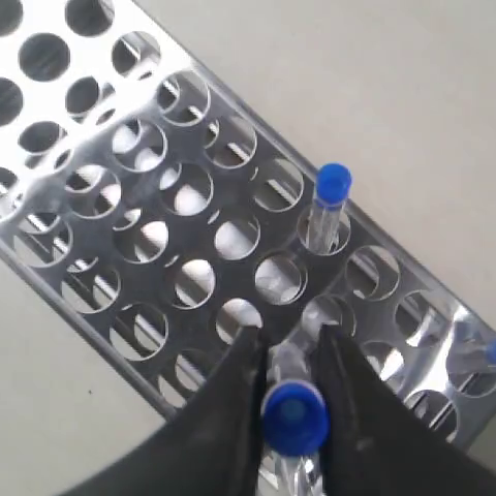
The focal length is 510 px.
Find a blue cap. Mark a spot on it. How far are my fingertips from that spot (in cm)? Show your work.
Where the fingertips would meet: at (293, 362), depth ≈ 12.0 cm
Blue cap: at (296, 423), depth ≈ 9.2 cm
Ahead = object depth - fingertip depth = 9.2 - 12.0 = -2.8 cm
Right of the fingertips ≈ 0.1 cm
Down from the fingertips ≈ 0.3 cm
Distance = √(ahead² + right² + down²) = √((-2.8)² + 0.1² + 0.3²) = 2.8 cm
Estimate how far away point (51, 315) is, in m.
0.278
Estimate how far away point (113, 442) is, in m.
0.270
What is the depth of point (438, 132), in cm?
30.3
